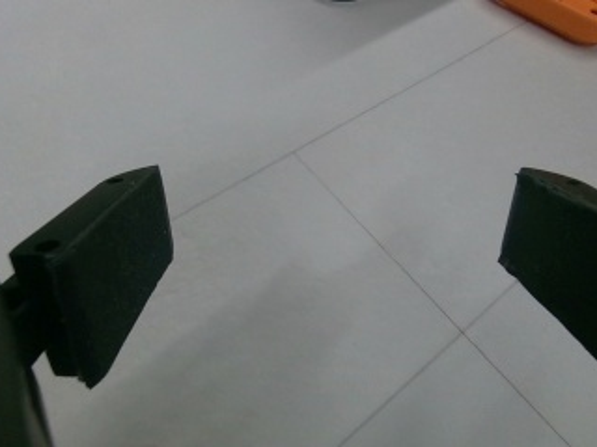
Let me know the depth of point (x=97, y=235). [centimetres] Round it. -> 7 centimeters
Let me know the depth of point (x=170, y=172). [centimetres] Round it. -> 16 centimeters
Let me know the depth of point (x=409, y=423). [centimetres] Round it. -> 12 centimeters
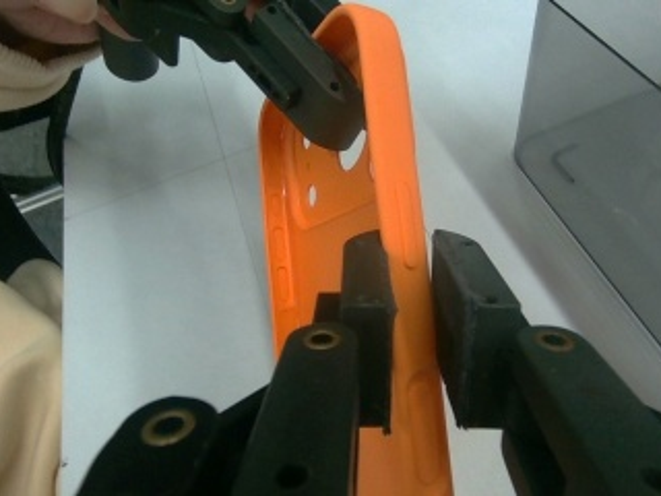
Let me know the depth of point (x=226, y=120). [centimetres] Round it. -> 31 centimeters
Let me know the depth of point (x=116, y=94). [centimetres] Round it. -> 35 centimeters
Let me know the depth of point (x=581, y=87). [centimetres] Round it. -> 16 centimeters
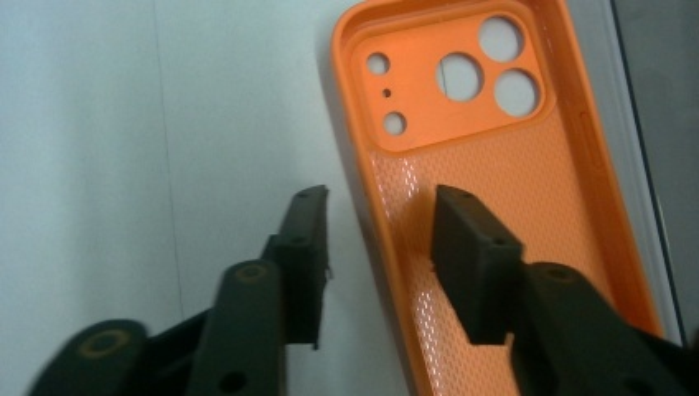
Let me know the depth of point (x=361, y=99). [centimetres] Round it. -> 12 centimeters
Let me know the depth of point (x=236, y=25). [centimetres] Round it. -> 12 centimeters
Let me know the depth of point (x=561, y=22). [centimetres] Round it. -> 12 centimeters
